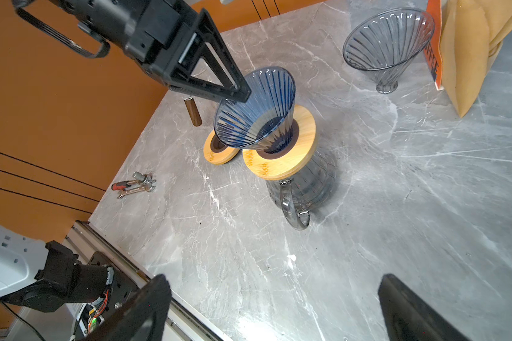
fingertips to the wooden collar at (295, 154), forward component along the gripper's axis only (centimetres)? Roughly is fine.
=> 15 cm
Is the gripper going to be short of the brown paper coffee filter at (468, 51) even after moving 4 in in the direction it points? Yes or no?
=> yes
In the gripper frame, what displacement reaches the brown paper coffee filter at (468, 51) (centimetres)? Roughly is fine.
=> 23 cm right, 9 cm up, 21 cm forward
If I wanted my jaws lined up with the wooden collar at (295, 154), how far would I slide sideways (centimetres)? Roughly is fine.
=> 2 cm right
